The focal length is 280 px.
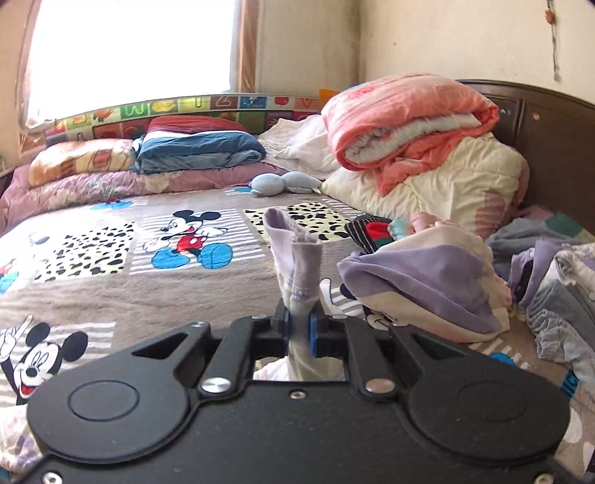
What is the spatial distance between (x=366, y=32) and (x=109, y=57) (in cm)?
164.5

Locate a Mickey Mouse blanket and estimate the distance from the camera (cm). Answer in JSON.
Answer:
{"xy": [111, 283], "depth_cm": 45.7}

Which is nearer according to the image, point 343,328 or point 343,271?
point 343,328

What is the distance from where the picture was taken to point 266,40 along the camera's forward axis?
134.0 cm

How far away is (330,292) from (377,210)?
15.79 inches

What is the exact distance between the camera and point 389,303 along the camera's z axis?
398 millimetres

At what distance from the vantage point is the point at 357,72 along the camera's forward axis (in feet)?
5.371

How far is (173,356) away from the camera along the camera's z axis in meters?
0.066

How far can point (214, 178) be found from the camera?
1077 mm

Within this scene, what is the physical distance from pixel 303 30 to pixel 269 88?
468 millimetres

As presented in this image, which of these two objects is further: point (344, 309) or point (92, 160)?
point (92, 160)

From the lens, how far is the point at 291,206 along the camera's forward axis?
0.876m

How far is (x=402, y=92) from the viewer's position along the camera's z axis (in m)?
0.742

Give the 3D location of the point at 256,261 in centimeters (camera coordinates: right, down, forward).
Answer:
(-8.9, 4.6, 57.1)

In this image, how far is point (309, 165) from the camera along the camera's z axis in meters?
1.162

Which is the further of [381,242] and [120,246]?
[120,246]

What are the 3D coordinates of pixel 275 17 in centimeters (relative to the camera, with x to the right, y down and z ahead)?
(-14.2, -135.2, 128.2)

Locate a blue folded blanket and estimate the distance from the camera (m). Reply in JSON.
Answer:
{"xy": [200, 149], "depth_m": 1.069}

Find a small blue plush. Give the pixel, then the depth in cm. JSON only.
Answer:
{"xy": [286, 182], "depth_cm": 99.9}

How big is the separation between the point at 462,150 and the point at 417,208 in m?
0.248
